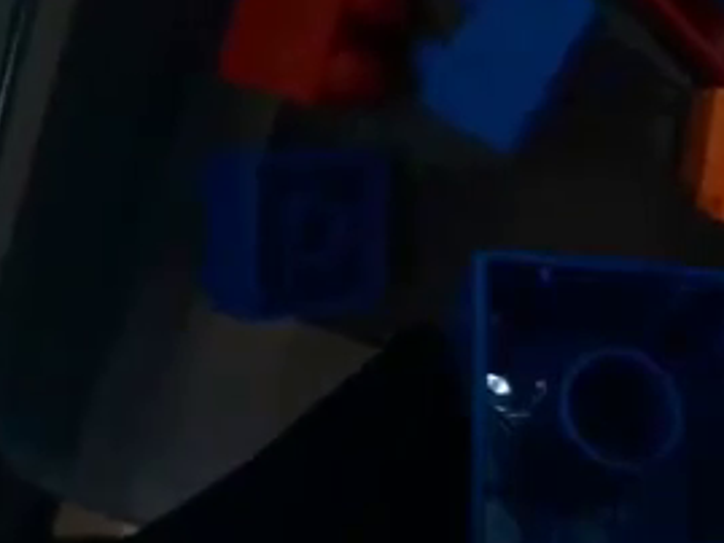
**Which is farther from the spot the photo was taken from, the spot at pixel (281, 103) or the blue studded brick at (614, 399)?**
spot at pixel (281, 103)

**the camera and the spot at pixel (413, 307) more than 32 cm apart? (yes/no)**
no

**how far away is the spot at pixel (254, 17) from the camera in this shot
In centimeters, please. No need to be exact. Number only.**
16

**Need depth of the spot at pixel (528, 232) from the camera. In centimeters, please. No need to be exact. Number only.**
19

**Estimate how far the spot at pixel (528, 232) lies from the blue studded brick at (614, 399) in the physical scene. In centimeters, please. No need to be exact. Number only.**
10

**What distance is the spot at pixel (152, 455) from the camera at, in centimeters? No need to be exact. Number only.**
22

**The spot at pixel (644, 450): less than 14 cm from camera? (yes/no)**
yes

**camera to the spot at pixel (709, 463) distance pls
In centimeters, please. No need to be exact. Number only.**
9

